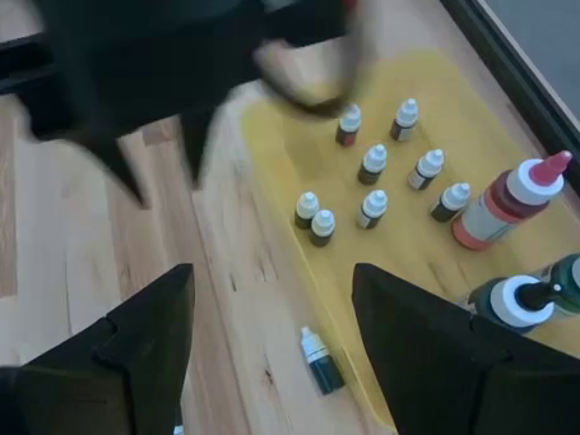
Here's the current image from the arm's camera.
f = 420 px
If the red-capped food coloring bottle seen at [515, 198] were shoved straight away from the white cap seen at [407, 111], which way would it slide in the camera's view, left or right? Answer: right
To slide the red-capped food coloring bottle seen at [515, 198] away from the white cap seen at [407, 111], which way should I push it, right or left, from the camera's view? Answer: right
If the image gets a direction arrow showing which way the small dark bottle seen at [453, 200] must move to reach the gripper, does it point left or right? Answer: left
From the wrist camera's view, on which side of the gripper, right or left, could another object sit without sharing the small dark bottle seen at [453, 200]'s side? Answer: left
